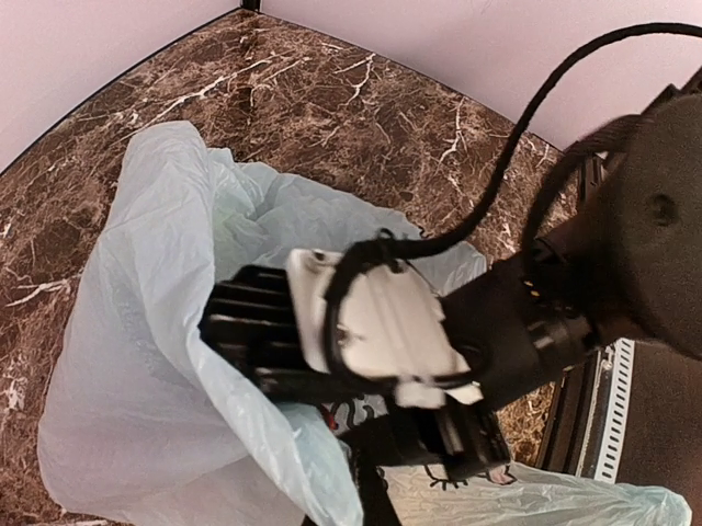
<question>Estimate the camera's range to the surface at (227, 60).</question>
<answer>50.9 centimetres</answer>
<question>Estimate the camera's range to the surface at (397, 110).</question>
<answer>51.3 centimetres</answer>
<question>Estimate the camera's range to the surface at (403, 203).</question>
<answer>42.3 centimetres</answer>
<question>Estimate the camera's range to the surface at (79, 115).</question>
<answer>40.7 centimetres</answer>
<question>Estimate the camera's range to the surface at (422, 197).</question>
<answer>43.4 centimetres</answer>
